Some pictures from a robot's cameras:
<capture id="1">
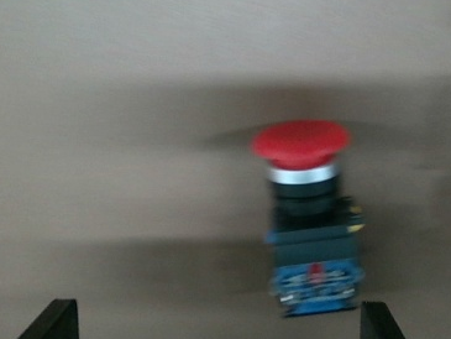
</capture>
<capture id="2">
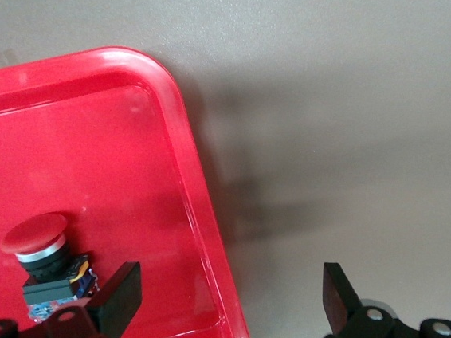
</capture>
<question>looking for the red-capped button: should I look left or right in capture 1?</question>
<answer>right</answer>
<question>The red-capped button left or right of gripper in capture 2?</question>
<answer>left</answer>
